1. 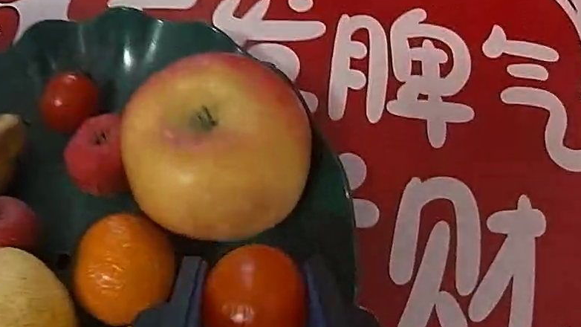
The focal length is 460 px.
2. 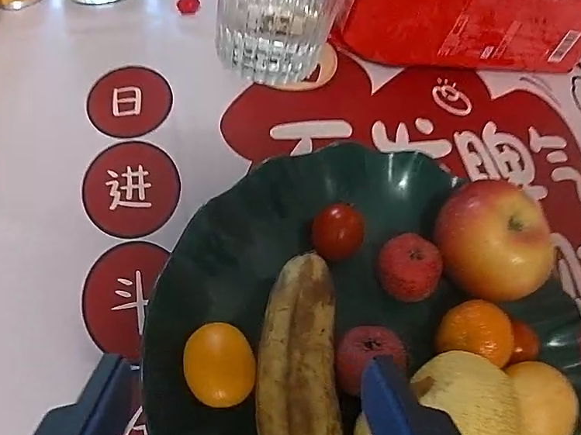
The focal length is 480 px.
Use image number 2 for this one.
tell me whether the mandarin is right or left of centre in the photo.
Right.
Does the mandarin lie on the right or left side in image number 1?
Left.
